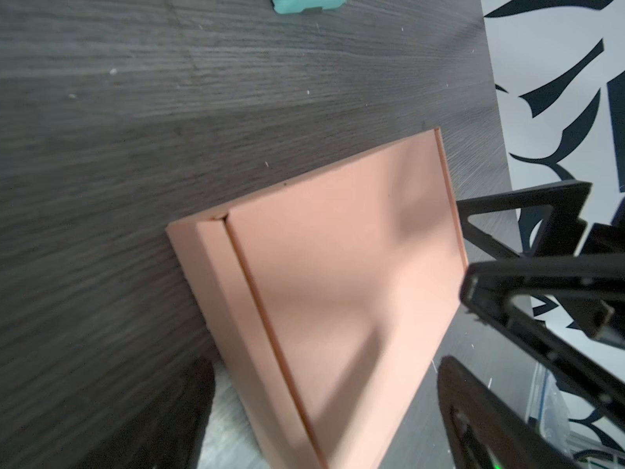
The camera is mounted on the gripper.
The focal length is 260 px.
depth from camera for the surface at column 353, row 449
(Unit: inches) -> About 3.7 inches.
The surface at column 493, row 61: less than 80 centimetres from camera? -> yes
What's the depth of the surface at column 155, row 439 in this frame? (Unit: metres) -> Roughly 0.069 metres.
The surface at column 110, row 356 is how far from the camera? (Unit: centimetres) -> Roughly 8.5 centimetres.
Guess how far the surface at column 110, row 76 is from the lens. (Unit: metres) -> 0.086 metres, roughly.
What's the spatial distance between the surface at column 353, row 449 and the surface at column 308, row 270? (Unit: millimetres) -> About 62 millimetres, straight-line.
